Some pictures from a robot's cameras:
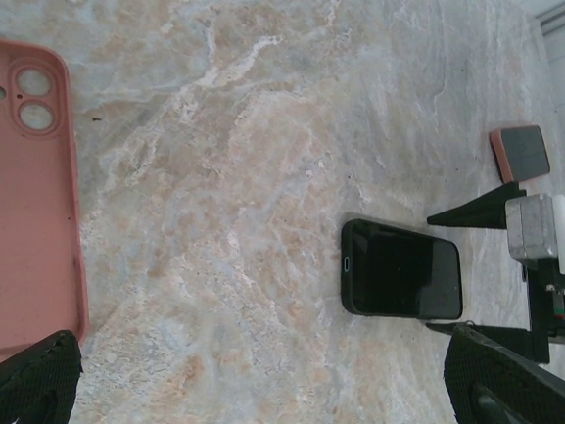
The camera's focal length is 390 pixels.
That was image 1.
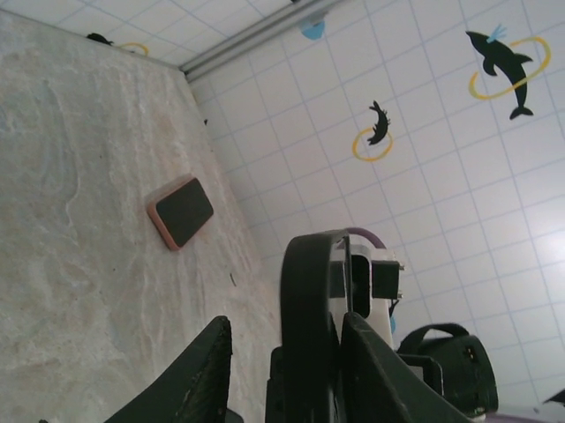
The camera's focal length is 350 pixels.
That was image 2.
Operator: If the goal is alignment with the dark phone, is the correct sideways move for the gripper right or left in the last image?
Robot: Left.
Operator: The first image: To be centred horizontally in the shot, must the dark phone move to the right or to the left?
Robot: Left.
